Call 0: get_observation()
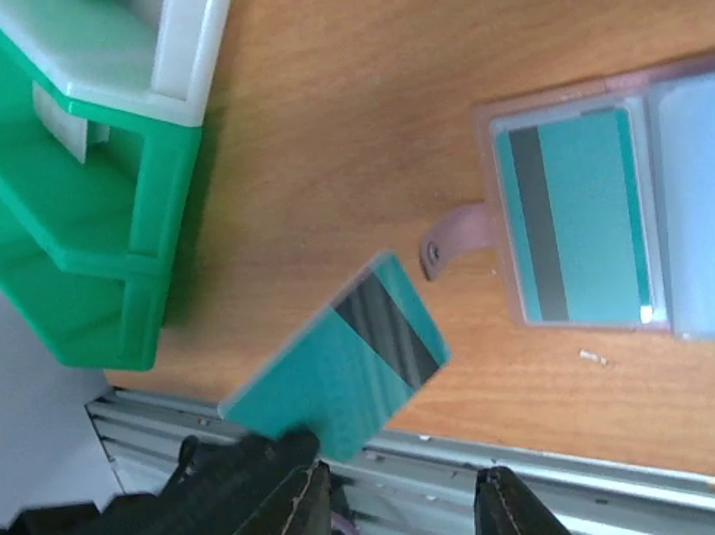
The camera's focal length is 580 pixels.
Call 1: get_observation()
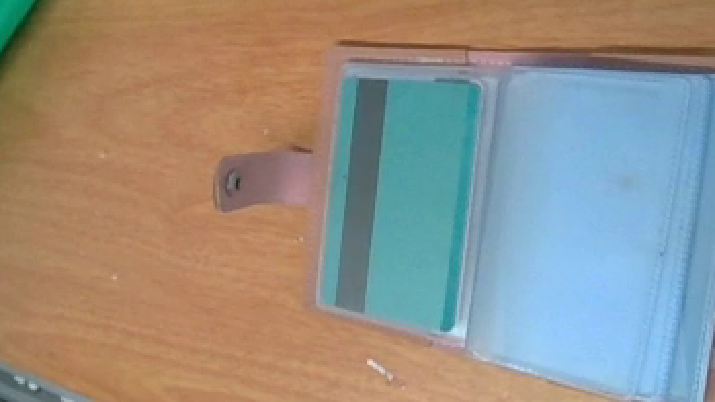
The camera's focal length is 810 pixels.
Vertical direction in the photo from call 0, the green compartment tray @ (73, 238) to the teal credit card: down.
